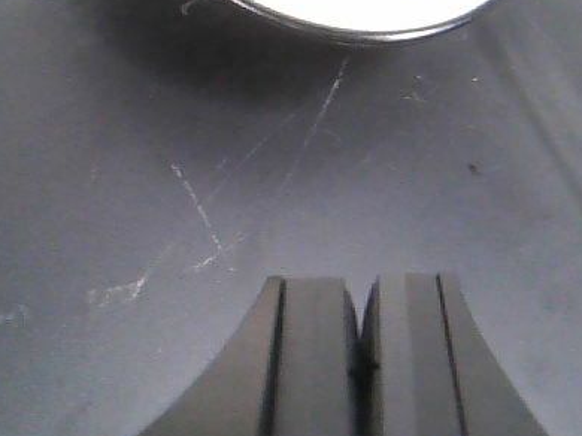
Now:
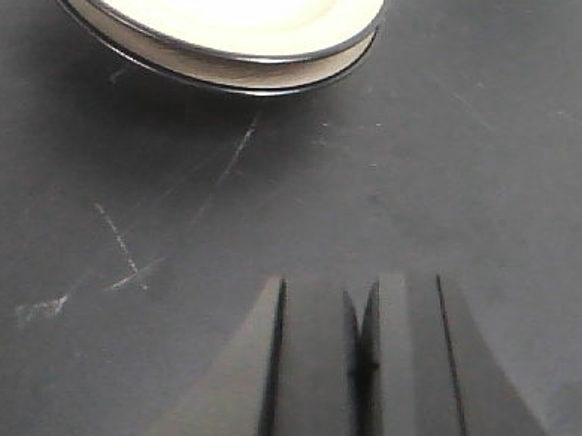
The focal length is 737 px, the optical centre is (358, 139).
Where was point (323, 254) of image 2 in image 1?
[420, 233]
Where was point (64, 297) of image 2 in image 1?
[142, 280]
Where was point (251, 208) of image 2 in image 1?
[342, 175]
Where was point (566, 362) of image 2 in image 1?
out of view
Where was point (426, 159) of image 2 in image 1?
[525, 122]
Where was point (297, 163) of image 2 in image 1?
[389, 122]
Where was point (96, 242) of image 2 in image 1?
[174, 213]
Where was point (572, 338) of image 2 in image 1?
out of view
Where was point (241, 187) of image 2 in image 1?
[329, 149]
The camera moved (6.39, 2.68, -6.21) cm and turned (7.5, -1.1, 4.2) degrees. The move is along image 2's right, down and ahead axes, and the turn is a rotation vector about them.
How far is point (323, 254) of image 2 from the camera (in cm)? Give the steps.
Same point in image 1: (420, 233)
Lens distortion: small
Without the rotation = (420, 233) rotated by (-7.5, 1.1, -4.2) degrees = (447, 328)
Parallax in x = 447 - 323 = 124 px
Pixels from centre = 447 - 358 = 89 px
Depth = (focal length · move right - pixels from centre · move ahead) / parallax = (737 · 6.39 - 89 · (-6.21)) / 124 = (4709.43 - (-552.69)) / 124 = 5262.12 / 124 = 42.4 cm
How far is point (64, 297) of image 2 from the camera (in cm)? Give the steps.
Same point in image 1: (142, 280)
Lens distortion: small
Without the rotation = (142, 280) rotated by (-7.5, 1.1, -4.2) degrees = (165, 398)
Parallax in x = 165 - 64 = 101 px
Pixels from centre = 165 - 358 = -193 px
Depth = (focal length · move right - pixels from centre · move ahead) / parallax = (737 · 6.39 - (-193) · (-6.21)) / 101 = (4709.43 - 1198.53) / 101 = 3510.9 / 101 = 34.8 cm
